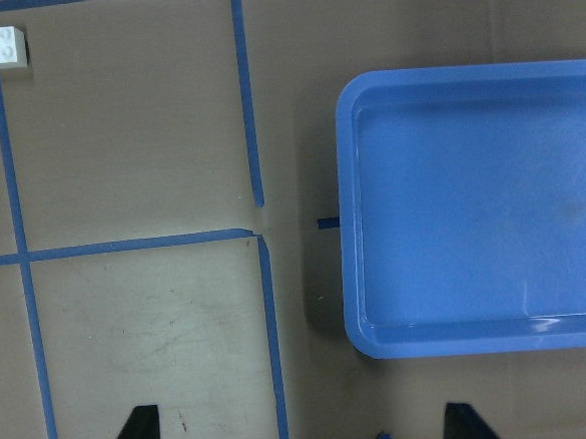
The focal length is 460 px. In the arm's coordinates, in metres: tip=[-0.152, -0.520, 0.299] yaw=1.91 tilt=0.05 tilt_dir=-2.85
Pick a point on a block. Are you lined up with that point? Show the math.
Block: at (1, 42)
Going straight down, the gripper lands at: (282, 281)
Gap right in the picture ~ -0.255 m
Gap up in the picture ~ 0.231 m
Picture right, in the arm's axes = (cos(yaw), sin(yaw)) = (cos(1.91), sin(1.91)) = (-0.333, 0.943)
Picture up, in the arm's axes = (-sin(yaw), cos(yaw)) = (-0.943, -0.333)
Move = gap right * picture right + gap up * picture up = -0.255 * (-0.333, 0.943) + 0.231 * (-0.943, -0.333) = (-0.133, -0.317) m
Goal = tip + move = (-0.152, -0.520) + (-0.133, -0.317) = (-0.285, -0.837) m
Length of the move = sqrt((-0.133)**2 + (-0.317)**2) = 0.344 m
Lined up (within 0.02 m)? 0.344 >= 0.02, so no
